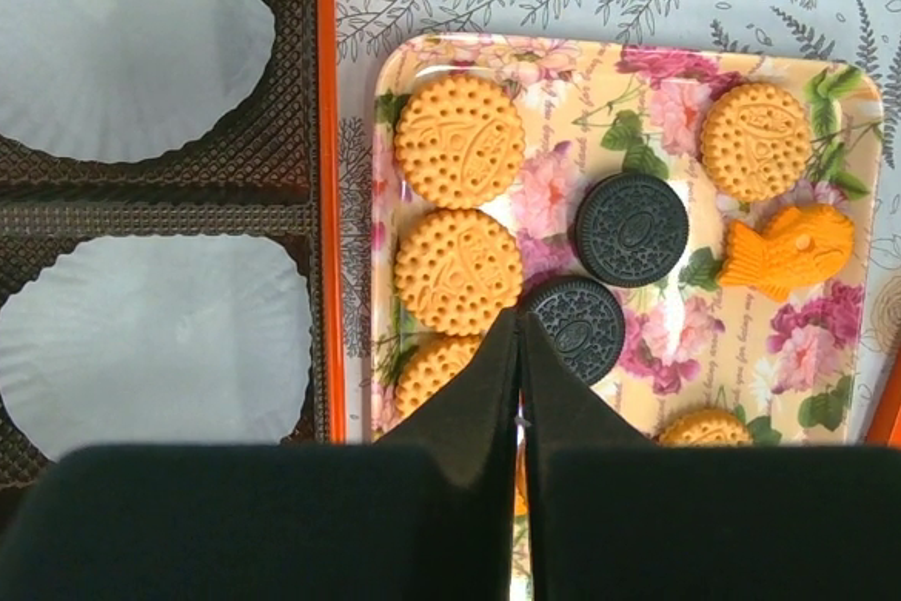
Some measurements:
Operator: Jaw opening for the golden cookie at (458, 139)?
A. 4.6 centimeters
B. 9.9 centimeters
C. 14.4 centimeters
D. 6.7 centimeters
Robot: A.
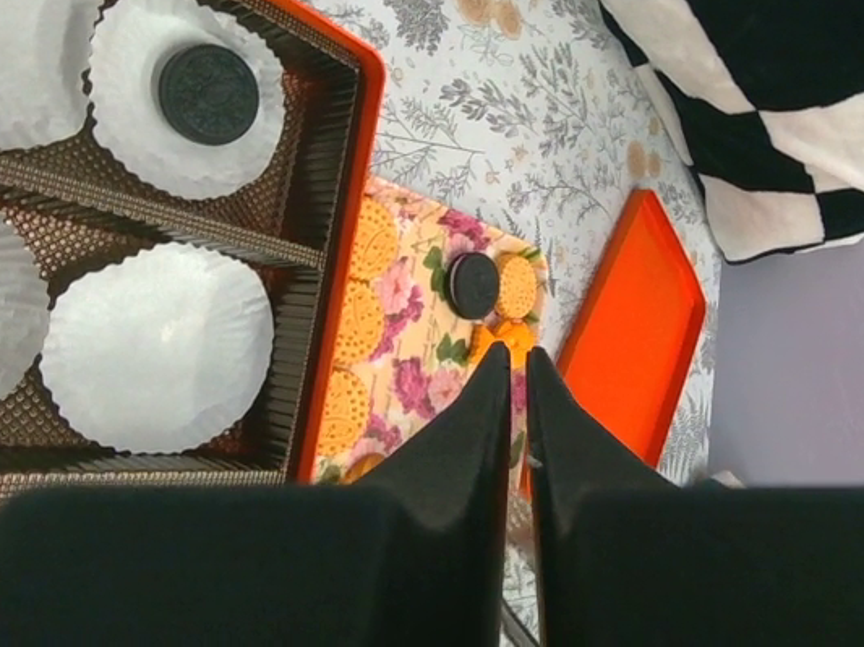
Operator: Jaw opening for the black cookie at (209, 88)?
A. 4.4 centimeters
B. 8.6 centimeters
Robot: A.
